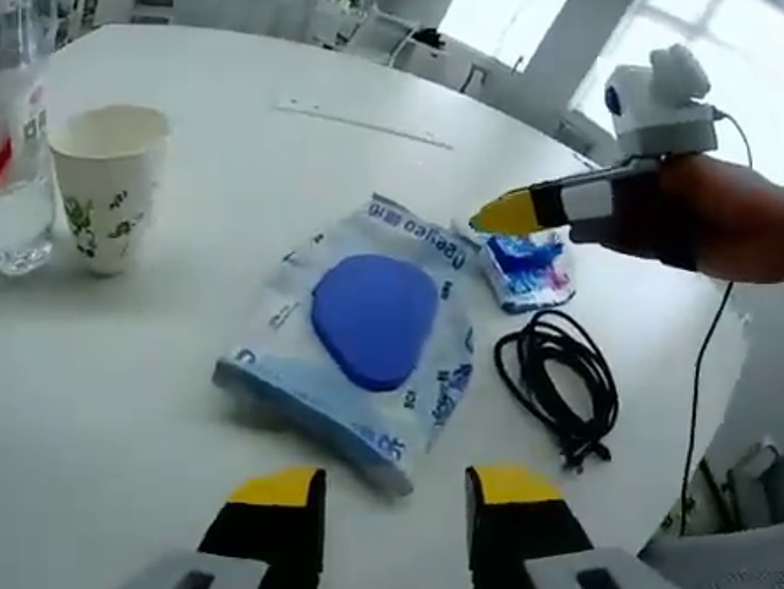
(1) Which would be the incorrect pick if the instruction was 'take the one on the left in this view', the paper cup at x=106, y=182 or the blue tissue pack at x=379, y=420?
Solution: the blue tissue pack
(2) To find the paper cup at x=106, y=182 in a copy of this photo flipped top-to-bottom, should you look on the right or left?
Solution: left
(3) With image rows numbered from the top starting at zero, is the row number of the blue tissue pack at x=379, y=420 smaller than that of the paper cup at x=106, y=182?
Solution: no
